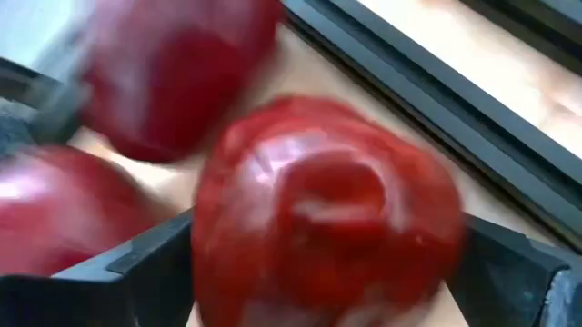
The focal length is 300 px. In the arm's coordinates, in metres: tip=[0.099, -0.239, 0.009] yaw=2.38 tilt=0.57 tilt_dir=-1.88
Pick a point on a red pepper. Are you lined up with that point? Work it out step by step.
Red pepper: at (327, 228)
Going straight down, the gripper lands at: (325, 214)
Offset right in the picture: about 0.009 m
Offset up in the picture: about -0.002 m
Picture right, in the arm's axes = (cos(yaw), sin(yaw)) = (cos(2.38), sin(2.38)) = (-0.724, 0.690)
Picture up, in the arm's axes = (-sin(yaw), cos(yaw)) = (-0.690, -0.724)
Move = offset right * picture right + offset up * picture up = 0.009 * (-0.724, 0.690) + (-0.002) * (-0.690, -0.724) = (-0.005, 0.008) m
Goal = tip + move = (0.099, -0.239) + (-0.005, 0.008) = (0.094, -0.231) m
Distance to move = sqrt((-0.005)^2 + 0.008^2) = 0.009 m
Lined up (within 0.02 m)? 0.009 < 0.02, so yes
